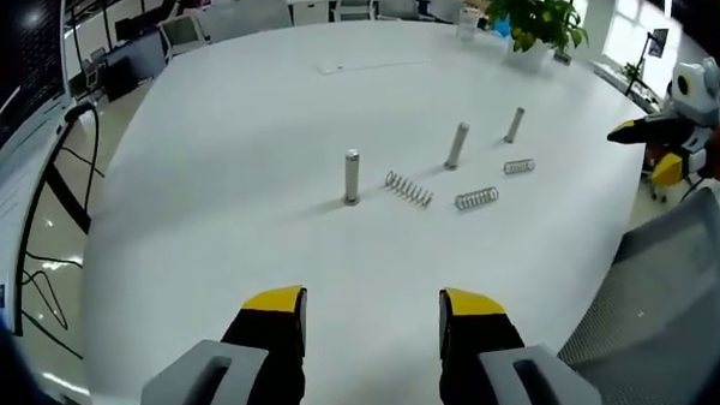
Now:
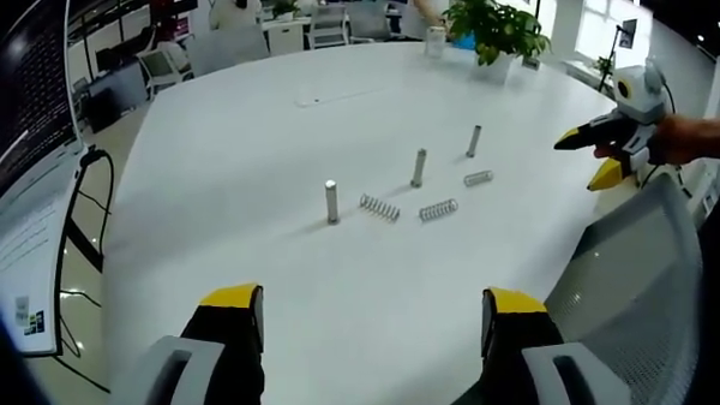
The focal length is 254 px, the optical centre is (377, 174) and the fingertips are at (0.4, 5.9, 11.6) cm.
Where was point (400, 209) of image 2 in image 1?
[432, 193]
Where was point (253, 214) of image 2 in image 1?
[259, 185]
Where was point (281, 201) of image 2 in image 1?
[292, 172]
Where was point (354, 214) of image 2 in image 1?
[378, 194]
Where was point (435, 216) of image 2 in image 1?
[472, 205]
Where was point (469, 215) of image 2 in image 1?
[508, 207]
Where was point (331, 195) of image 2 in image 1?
[352, 167]
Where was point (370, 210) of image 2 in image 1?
[397, 191]
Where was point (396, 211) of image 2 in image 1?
[429, 195]
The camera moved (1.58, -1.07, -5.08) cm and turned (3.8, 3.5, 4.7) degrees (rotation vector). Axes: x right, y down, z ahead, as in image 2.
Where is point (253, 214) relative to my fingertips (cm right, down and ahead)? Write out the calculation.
Match in image 1: (259, 185)
Lens distortion: too large to triangulate
Depth by eye ≈ 29.8 cm
Right of the camera ≈ -16.0 cm
Down from the camera ≈ 5.1 cm
From the fingertips = (right, down, depth) − fingertips = (-16.0, 5.1, 29.8) − (0.4, 5.9, 11.6) = (-16.4, -0.8, 18.2) cm
Between the fingers? no
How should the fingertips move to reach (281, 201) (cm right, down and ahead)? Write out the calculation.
Match in image 1: (292, 172)
Lens distortion: small
Corrected for the turn = (292, 172) rotated by (-3.8, -3.5, -4.7) degrees = (275, 197)
Disparity in x = 275 − 281 = -6 px, too small to triangulate
Depth by eye ≈ 32.0 cm
Right of the camera ≈ -12.8 cm
Down from the camera ≈ 3.5 cm
From the fingertips = (right, down, depth) − fingertips = (-12.8, 3.5, 32.0) − (0.4, 5.9, 11.6) = (-13.2, -2.4, 20.4) cm
Between the fingers? no
